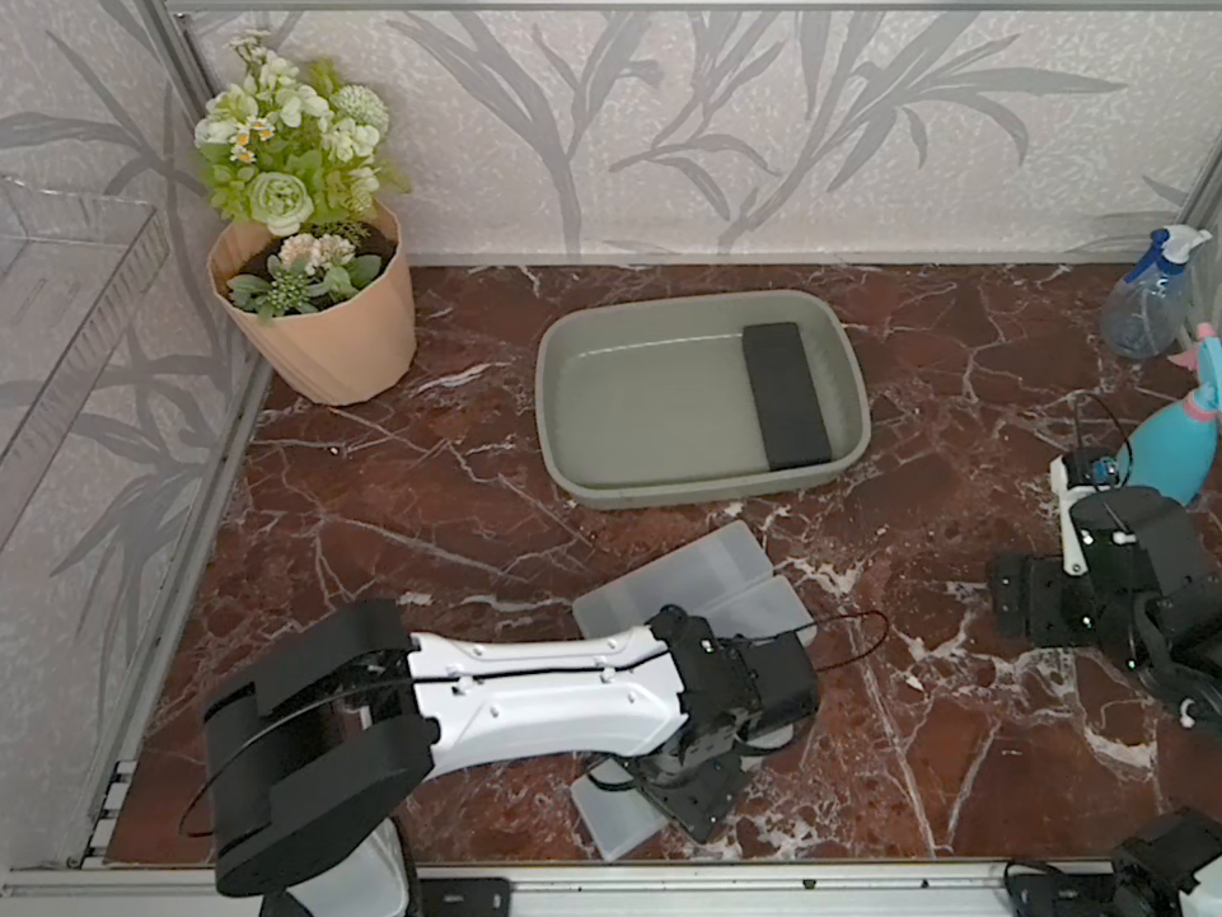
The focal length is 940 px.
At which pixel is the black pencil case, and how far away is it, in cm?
(783, 389), 109.3 cm
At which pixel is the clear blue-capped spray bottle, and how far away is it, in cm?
(1142, 317), 116.4 cm
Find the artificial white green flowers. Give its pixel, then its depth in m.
(291, 159), 0.924 m
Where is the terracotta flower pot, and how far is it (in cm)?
(342, 352), 97.9 cm
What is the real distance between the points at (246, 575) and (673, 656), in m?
0.576
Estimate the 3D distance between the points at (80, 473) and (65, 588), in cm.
10.4
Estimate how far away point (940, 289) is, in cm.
121.4
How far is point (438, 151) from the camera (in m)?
1.143
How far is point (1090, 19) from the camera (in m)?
1.021
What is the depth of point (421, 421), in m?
1.077
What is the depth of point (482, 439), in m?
1.061
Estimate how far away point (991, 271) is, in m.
1.220
